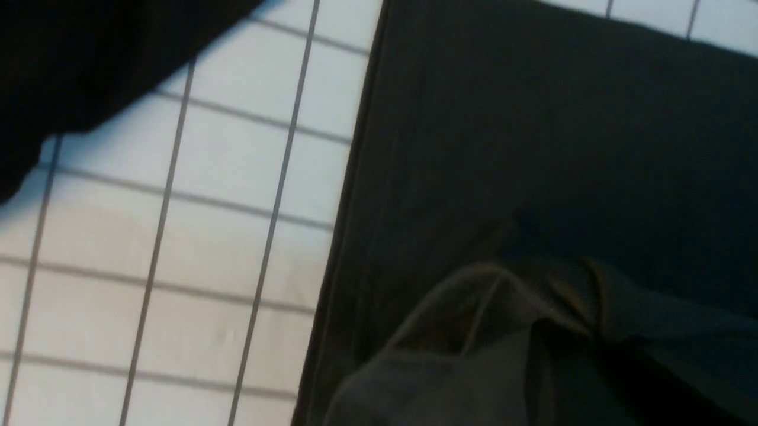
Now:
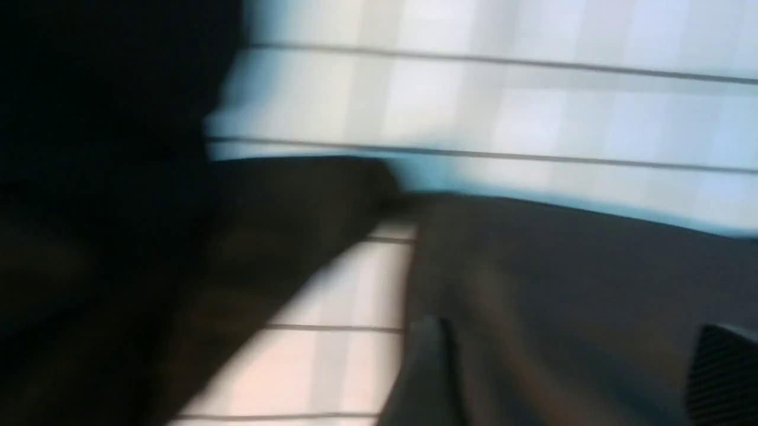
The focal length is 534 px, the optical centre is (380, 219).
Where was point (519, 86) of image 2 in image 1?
out of view
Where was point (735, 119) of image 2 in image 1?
out of view
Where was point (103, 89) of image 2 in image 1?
out of view
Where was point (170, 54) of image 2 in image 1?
out of view
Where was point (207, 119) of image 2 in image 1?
out of view
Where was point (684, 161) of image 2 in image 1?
out of view
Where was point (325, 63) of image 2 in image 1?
out of view
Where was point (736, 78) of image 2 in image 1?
out of view
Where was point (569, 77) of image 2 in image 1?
out of view
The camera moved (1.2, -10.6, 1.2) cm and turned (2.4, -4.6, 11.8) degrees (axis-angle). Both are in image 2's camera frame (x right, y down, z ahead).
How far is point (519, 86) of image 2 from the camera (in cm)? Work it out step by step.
In image 1: out of view, so can't triangulate
Estimated depth ≈ 22.9 cm
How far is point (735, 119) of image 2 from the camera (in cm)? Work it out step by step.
In image 1: out of view, so can't triangulate
Estimated depth ≈ 23.6 cm
